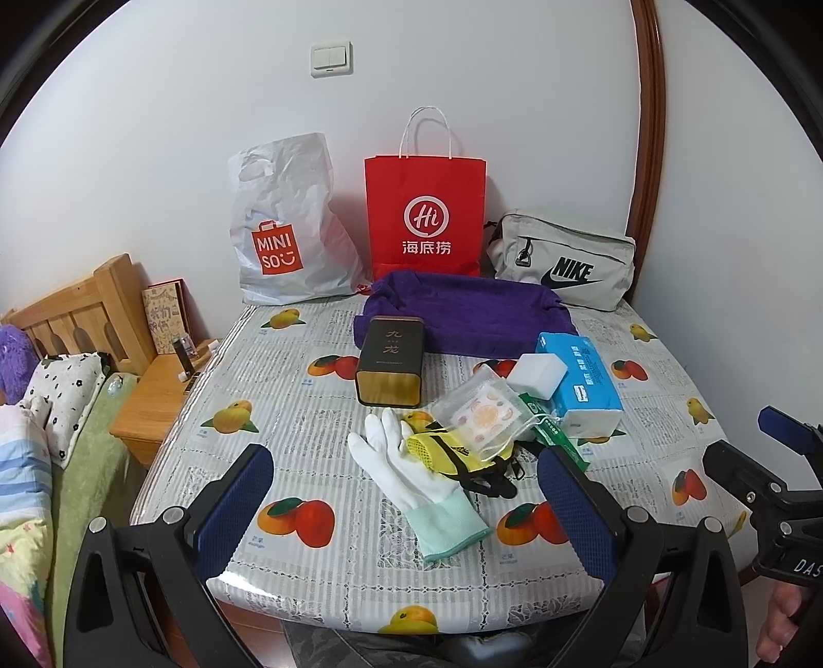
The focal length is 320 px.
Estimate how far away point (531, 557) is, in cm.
24.6
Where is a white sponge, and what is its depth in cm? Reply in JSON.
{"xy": [538, 374], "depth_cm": 35.6}
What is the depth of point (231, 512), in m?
0.074
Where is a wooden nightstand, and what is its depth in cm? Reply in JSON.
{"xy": [155, 396], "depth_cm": 63.1}
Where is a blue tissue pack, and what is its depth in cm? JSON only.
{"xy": [582, 381], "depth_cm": 35.8}
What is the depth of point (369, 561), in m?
0.250
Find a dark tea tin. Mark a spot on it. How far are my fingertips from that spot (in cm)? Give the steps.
Where the fingertips would meet: at (405, 439), depth ~ 13.1 cm
Dark tea tin: at (391, 360), depth ~ 38.2 cm
Forward = object depth - fingertip depth = 38.2 - 13.1 = 25.1 cm
Right of the fingertips ~ -1.8 cm
Down from the fingertips ~ -3.1 cm
Distance = sqrt(forward**2 + right**2 + down**2) = sqrt(25.1**2 + (-1.8)**2 + (-3.1)**2) = 25.4 cm
